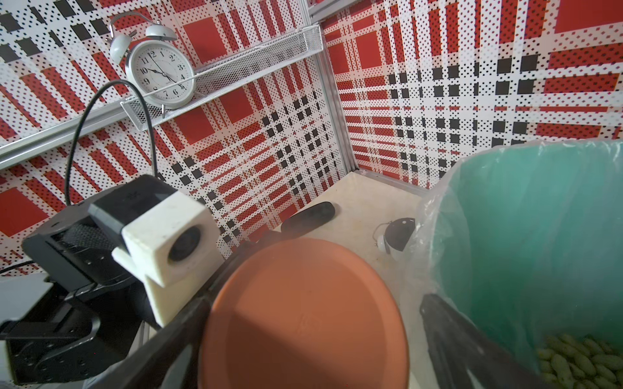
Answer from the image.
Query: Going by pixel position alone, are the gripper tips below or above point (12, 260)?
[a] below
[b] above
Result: [a]
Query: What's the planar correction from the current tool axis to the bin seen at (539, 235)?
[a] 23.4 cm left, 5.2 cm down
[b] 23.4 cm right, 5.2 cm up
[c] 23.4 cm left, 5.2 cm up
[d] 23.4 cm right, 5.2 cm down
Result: [d]
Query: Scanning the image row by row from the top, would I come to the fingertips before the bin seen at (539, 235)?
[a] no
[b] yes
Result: [a]
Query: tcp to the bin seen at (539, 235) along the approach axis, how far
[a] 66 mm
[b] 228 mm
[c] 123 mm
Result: [c]
